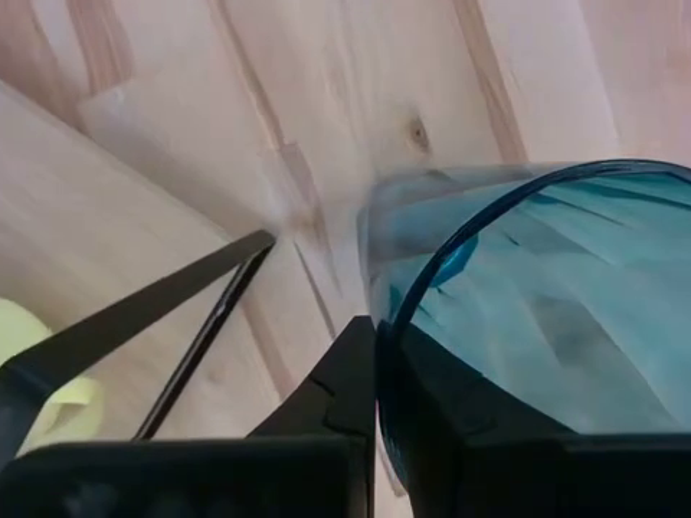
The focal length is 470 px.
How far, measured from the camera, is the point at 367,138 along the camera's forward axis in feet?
0.811

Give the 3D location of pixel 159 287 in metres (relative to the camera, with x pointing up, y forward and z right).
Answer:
(-0.009, 0.146, -0.058)

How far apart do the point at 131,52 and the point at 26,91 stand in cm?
6.8

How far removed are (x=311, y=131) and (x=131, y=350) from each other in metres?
0.146

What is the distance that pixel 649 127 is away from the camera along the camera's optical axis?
0.229 m

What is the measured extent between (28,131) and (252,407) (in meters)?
0.189

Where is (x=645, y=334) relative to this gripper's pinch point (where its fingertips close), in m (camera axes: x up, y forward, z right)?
(-0.004, 0.029, 0.078)

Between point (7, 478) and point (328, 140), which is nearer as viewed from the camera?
point (7, 478)

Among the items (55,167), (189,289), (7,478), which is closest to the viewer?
(7,478)

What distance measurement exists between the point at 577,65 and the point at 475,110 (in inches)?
2.07

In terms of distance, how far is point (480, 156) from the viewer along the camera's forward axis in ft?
0.794

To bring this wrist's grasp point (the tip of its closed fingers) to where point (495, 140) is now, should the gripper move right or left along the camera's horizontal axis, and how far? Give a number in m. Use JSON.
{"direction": "right", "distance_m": 0.066}

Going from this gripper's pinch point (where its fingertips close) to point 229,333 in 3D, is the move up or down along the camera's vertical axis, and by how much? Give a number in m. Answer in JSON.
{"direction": "down", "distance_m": 0.026}

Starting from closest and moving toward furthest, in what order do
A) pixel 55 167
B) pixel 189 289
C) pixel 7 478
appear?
pixel 7 478 < pixel 189 289 < pixel 55 167

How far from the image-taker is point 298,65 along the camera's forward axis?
24.4 centimetres

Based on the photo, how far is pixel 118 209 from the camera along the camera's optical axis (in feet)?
0.736

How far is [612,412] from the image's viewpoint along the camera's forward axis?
0.133m

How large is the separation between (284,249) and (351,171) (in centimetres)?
5.7

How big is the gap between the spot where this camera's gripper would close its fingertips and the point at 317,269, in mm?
158

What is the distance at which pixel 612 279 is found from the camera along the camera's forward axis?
0.145 metres

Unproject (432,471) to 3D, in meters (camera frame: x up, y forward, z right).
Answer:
(-0.034, 0.074, 0.014)

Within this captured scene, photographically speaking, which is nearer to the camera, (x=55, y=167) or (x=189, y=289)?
(x=189, y=289)

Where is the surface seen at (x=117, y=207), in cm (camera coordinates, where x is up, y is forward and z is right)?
(2.4, 22.4, -10.9)

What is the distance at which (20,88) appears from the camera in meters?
0.265

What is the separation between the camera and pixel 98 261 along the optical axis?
0.231 meters

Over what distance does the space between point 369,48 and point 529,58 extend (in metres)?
0.080
